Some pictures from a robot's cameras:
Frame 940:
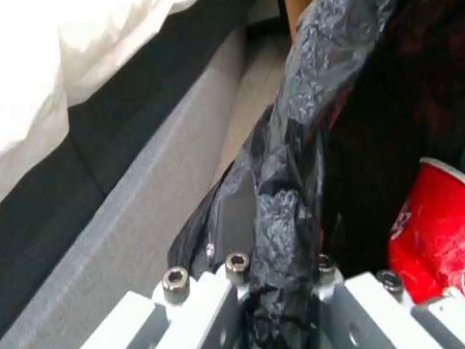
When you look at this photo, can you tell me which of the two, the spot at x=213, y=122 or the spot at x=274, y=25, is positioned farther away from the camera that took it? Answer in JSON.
{"estimate": "spot at x=274, y=25"}
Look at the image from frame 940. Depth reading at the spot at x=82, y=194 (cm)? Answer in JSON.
{"estimate_cm": 45.2}
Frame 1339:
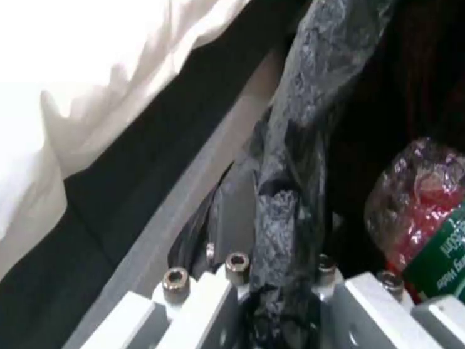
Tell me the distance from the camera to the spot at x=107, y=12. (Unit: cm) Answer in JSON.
{"estimate_cm": 35.1}
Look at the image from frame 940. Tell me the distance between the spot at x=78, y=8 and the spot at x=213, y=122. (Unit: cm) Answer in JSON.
{"estimate_cm": 36.6}
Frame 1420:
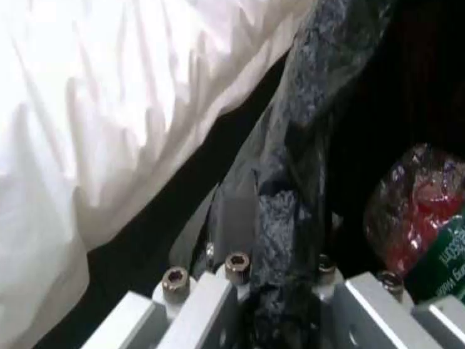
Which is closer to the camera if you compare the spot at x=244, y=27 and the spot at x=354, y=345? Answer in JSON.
{"estimate": "spot at x=354, y=345"}
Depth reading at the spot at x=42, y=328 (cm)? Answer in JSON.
{"estimate_cm": 29.2}
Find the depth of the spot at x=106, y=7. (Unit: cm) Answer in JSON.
{"estimate_cm": 34.9}
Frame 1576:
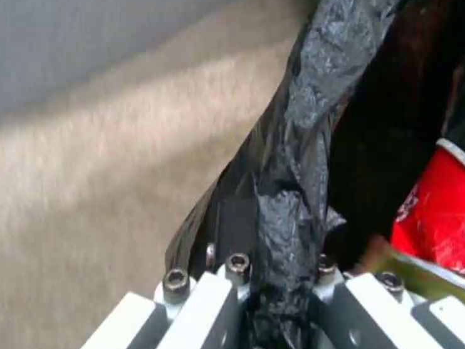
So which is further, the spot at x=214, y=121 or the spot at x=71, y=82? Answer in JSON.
{"estimate": "spot at x=214, y=121"}
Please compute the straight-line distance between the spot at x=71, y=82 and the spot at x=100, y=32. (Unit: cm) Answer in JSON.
{"estimate_cm": 6.4}
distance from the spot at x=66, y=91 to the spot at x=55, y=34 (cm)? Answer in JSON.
{"estimate_cm": 6.6}
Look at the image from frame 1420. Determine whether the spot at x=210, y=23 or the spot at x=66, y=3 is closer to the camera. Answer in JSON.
{"estimate": "spot at x=66, y=3"}
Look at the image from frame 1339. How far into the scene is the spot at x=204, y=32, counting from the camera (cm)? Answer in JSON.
{"estimate_cm": 46.2}
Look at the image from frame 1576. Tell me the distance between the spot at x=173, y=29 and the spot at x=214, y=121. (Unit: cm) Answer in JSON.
{"estimate_cm": 13.4}
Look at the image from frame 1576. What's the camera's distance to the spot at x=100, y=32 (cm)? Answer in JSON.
{"estimate_cm": 41.2}
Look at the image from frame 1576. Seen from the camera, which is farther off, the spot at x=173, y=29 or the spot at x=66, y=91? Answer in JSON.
{"estimate": "spot at x=173, y=29"}
